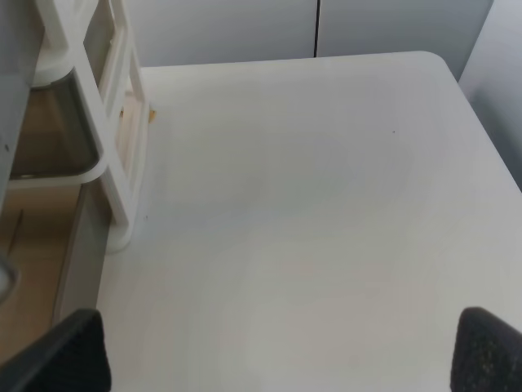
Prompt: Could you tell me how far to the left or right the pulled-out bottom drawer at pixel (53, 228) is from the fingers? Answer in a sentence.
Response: The left/right displacement of the pulled-out bottom drawer at pixel (53, 228) relative to the tool tip is 183 millimeters left.

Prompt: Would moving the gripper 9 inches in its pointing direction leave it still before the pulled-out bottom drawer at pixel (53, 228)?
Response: Yes

